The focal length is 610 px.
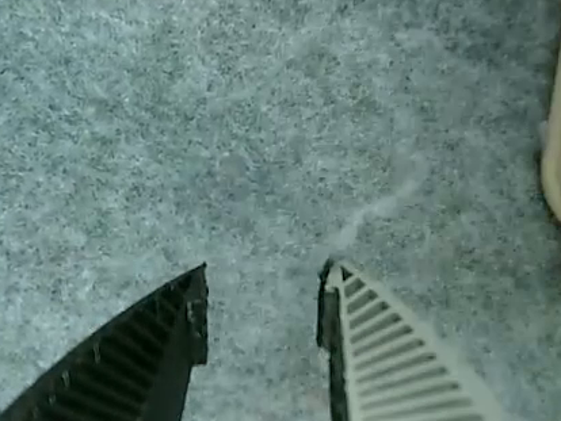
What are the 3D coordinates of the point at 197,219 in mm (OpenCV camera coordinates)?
(-21, 2, 152)

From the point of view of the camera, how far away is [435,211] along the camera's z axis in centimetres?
15.4

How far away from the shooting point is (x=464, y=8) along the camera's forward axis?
0.496ft

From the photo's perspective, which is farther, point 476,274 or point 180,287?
point 476,274

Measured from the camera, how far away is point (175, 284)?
12.4cm

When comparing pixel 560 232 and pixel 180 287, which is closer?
pixel 180 287

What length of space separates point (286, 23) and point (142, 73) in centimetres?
3.7

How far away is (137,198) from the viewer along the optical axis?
0.151m

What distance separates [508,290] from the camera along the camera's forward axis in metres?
0.156

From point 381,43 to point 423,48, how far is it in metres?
0.010

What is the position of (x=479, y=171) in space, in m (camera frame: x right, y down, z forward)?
(0.048, -0.010, 0.154)

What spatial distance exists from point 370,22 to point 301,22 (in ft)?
0.055

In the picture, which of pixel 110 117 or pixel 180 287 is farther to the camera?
pixel 110 117

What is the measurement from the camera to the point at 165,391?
10.6 cm

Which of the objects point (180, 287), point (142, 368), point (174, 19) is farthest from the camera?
point (174, 19)

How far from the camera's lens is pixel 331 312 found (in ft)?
0.391

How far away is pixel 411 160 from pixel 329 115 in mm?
23

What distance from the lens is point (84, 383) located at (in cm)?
9.5

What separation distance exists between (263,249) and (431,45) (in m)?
0.065

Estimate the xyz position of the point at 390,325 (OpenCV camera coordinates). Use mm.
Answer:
(19, 20, 109)

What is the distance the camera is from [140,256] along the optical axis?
15.2 cm

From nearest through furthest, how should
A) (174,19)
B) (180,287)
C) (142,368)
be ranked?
(142,368) < (180,287) < (174,19)

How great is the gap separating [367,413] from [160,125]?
8.9 cm
